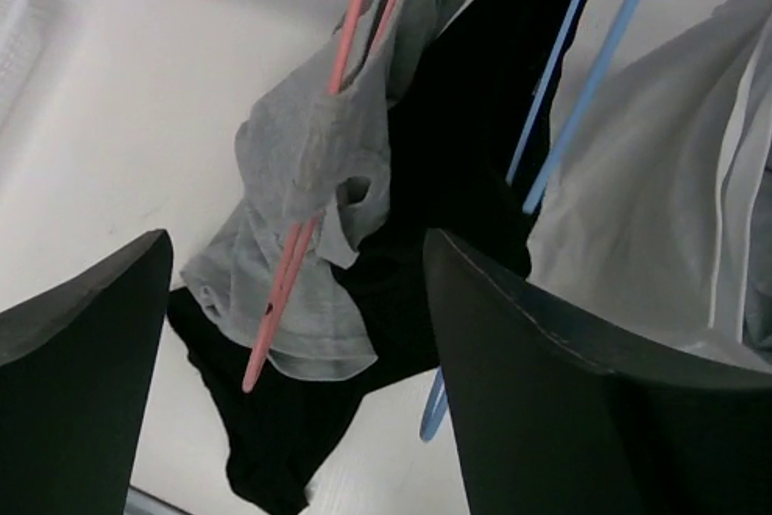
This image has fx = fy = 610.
If we moved the grey garment at x=771, y=298 instead of the camera, which way sideways would it need to go to be horizontally centred in the photo?
Answer:
left
Tell me, which is farther from the gripper's fingertips: the black cloth at x=473, y=122 or the white garment at x=638, y=239?
Answer:
white garment
Looking at this image, if the gripper moves 300 mm forward, will the fingertips travel beyond the grey garment at x=771, y=298? Write 1 for yes and 0 for no.
Answer:
1
Which way in the image, up or down, should the robot move the grey garment at x=771, y=298 to put it at the black cloth at x=473, y=122?
Answer:
up
